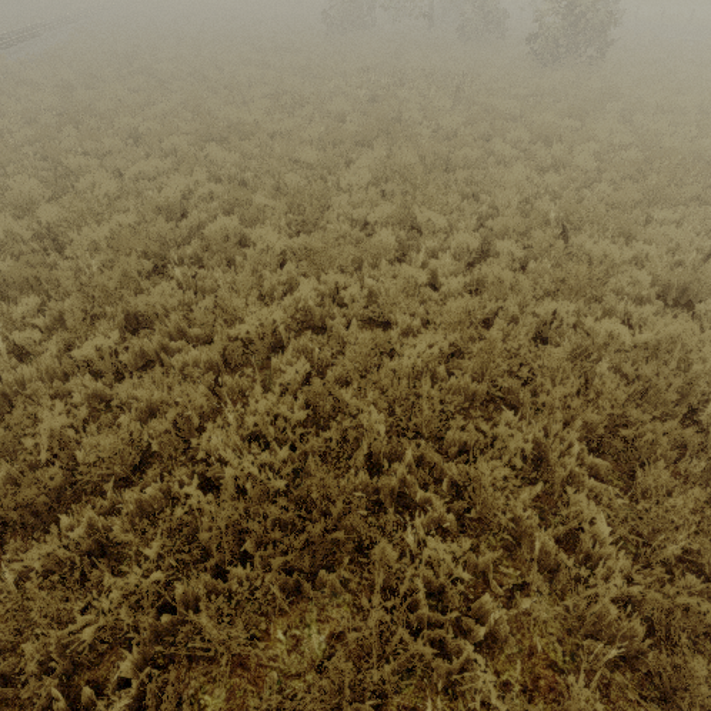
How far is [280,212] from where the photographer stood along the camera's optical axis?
7.39 meters

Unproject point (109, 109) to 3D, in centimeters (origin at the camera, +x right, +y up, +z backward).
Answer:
(-738, 741, -1327)

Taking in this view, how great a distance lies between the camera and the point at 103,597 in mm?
2793

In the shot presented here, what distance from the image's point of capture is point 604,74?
51.0ft

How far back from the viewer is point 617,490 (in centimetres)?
379

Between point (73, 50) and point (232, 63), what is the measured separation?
9818mm

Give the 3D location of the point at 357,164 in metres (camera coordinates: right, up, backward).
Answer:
(0.04, 3.89, -9.07)

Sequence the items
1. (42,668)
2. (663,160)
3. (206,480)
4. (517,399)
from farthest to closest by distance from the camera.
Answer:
(663,160) → (517,399) → (206,480) → (42,668)

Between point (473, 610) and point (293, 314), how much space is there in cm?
378

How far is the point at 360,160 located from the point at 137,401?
21.9ft

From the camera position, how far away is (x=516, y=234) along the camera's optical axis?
708 cm

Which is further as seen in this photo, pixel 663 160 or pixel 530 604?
pixel 663 160

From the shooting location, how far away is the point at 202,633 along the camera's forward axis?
2.83 metres

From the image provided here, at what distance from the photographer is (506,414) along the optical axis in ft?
14.3

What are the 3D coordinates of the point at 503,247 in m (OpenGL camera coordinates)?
(2.16, 1.59, -6.62)

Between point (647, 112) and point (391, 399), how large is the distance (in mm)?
13420

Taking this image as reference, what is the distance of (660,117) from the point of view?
12333 millimetres

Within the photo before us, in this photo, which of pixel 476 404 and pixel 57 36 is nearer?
pixel 476 404

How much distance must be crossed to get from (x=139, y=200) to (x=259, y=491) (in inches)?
275

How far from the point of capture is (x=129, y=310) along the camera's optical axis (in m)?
5.62

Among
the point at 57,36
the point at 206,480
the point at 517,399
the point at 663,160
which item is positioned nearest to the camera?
the point at 206,480

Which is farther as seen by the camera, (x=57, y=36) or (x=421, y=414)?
(x=57, y=36)

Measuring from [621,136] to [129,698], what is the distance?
12949 mm
